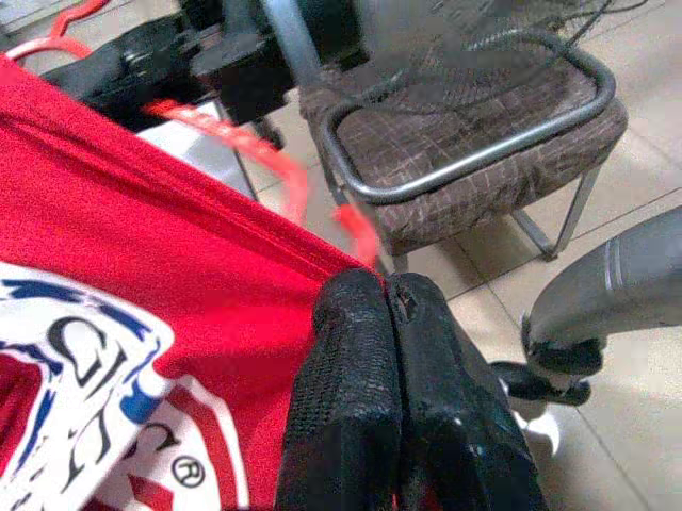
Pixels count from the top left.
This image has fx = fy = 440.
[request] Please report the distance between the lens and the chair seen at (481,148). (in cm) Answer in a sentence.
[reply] Its depth is about 61 cm.
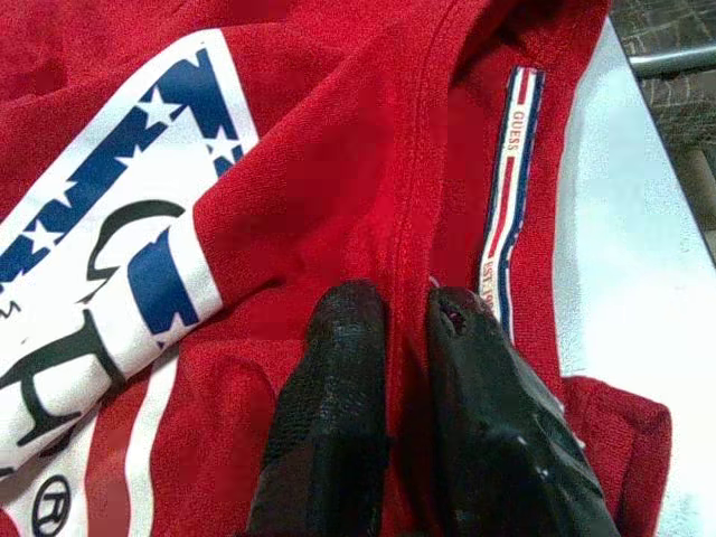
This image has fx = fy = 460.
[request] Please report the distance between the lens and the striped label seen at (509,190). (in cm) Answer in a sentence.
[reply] Its depth is about 12 cm.
